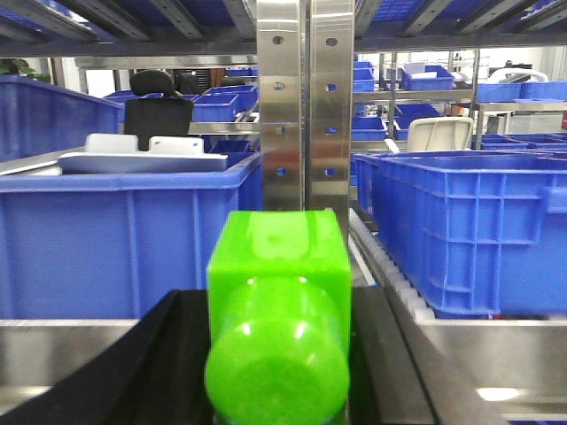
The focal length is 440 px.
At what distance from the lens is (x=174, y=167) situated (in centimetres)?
44.4

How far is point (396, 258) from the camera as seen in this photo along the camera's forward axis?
689 mm

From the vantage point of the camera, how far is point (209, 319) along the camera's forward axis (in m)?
0.098

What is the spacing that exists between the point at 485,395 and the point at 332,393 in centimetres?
43.2

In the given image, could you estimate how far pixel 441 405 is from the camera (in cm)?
6.9

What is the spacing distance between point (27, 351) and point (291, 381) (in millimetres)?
487

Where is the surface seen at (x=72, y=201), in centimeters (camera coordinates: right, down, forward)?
(-19.7, 0.8, 43.2)

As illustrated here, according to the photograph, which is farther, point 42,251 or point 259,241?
point 42,251

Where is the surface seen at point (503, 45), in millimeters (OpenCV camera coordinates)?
(579, -374, 1115)

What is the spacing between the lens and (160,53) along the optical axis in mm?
1112

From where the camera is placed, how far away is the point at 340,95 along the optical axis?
49.3 cm

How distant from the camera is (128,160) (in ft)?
1.444

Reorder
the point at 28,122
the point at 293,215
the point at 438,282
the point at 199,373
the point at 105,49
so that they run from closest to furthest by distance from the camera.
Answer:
the point at 199,373
the point at 293,215
the point at 438,282
the point at 28,122
the point at 105,49

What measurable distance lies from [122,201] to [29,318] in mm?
170

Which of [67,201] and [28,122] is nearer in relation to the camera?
[67,201]

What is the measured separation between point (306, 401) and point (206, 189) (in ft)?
1.160

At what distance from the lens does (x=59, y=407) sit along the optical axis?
0.220 feet

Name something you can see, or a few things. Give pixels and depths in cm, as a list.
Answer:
- steel rack post [306, 106]: 51.1 cm
- bright green block [278, 302]: 8.2 cm
